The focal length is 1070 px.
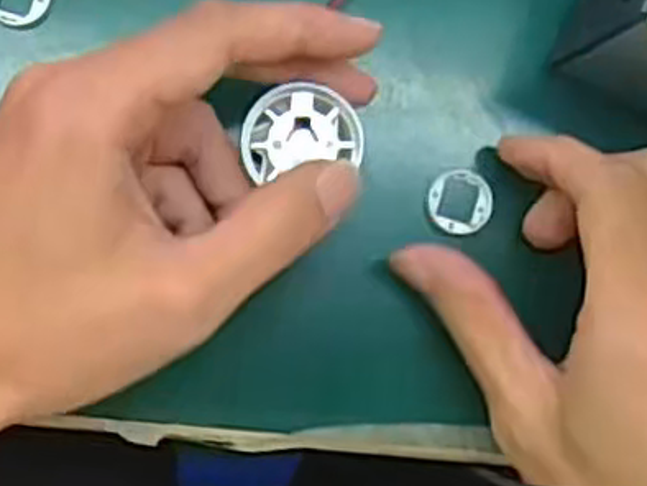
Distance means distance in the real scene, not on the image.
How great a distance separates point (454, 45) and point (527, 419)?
0.423 ft

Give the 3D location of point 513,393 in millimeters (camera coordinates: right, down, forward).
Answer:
(56, 45, 325)

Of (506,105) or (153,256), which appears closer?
(153,256)

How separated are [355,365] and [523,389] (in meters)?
0.061

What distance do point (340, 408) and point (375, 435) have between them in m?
0.015

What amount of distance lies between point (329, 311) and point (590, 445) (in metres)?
0.096

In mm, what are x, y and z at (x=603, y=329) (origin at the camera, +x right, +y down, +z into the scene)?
(77, 24, 303)

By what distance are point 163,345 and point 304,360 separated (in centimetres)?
8.5

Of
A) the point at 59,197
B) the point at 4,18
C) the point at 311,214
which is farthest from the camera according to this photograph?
the point at 4,18

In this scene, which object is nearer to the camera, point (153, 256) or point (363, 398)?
point (153, 256)

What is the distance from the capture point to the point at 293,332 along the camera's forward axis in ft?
1.173

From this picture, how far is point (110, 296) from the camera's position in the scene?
275 millimetres

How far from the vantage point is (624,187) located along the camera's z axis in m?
0.311

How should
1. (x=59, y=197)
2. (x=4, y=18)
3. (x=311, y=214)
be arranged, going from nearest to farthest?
1. (x=59, y=197)
2. (x=311, y=214)
3. (x=4, y=18)

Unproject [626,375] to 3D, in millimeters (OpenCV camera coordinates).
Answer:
(82, 36, 298)

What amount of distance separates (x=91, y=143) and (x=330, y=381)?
13.2 cm

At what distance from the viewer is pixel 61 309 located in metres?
0.274

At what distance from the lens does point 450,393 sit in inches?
14.27

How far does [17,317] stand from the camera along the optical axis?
274mm

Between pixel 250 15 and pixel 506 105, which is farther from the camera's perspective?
pixel 506 105

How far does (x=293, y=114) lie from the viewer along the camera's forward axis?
0.324 metres

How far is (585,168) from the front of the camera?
0.320 metres

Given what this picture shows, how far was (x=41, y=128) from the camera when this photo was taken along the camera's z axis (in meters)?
0.267
